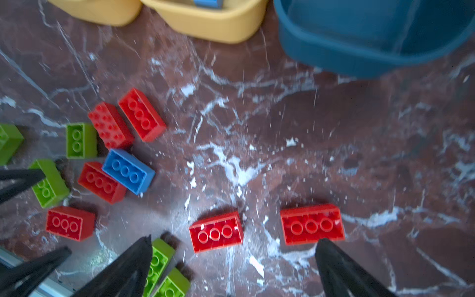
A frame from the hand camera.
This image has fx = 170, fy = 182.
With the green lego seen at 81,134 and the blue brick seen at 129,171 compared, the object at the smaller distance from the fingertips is the blue brick.
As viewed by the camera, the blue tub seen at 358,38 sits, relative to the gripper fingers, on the right.
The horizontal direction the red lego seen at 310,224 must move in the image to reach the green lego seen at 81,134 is left.
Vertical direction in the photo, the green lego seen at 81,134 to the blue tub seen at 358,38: up.
